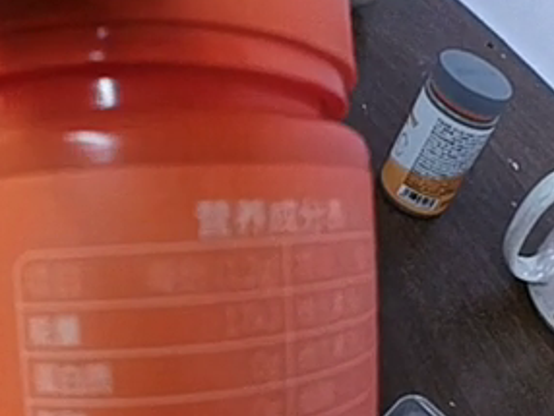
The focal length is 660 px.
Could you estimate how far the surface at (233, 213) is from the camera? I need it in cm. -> Approximately 5.1 cm.
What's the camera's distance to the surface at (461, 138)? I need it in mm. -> Around 406 mm.
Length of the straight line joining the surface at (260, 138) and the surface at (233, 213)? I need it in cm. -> Straight line: 0.7 cm.
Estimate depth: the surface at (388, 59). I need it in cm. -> 61.0 cm.
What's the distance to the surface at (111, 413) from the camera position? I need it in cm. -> Somewhere near 4.7 cm.
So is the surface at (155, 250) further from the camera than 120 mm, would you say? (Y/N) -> N.
